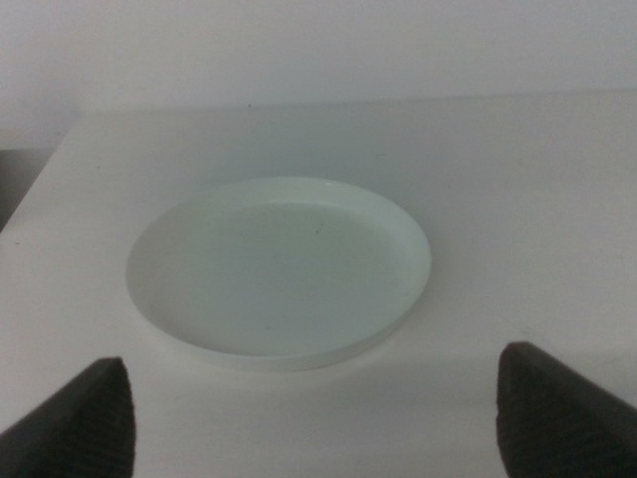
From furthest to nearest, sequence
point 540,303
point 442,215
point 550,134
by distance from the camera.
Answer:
point 550,134 > point 442,215 > point 540,303

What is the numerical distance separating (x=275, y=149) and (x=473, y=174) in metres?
0.177

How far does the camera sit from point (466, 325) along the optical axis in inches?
13.60

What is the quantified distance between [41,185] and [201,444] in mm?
318

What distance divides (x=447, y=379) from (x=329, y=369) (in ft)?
0.199

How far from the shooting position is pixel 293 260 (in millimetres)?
396

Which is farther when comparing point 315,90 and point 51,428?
point 315,90

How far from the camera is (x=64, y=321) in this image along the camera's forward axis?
13.95 inches

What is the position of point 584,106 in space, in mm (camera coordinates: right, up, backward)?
(267, 133, -616)

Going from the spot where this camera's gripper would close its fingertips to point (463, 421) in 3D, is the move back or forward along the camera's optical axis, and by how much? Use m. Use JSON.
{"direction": "forward", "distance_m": 0.169}

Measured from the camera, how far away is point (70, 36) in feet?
1.905

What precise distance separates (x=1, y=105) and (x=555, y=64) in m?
0.572

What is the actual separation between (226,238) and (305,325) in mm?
108

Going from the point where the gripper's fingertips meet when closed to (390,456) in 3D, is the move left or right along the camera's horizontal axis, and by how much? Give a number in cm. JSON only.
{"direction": "right", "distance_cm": 3.2}

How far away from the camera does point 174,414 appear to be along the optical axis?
0.294m

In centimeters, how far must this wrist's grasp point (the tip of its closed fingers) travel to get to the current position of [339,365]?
20.4

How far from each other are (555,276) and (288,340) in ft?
0.576

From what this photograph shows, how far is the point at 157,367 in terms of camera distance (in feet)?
1.055

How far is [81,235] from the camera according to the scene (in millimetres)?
435

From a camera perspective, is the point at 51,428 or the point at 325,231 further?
the point at 325,231

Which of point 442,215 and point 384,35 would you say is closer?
point 442,215

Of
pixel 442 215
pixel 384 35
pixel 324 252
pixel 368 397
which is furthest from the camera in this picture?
pixel 384 35

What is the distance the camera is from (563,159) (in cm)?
51.7

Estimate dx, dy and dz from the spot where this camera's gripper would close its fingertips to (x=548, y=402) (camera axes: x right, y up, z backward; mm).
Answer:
(36, 5, 22)

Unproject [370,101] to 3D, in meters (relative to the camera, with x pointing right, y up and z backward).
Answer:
(0.055, 0.146, -0.640)

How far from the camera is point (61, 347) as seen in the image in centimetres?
33.6

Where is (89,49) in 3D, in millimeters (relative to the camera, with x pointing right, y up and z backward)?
(-226, 187, -590)
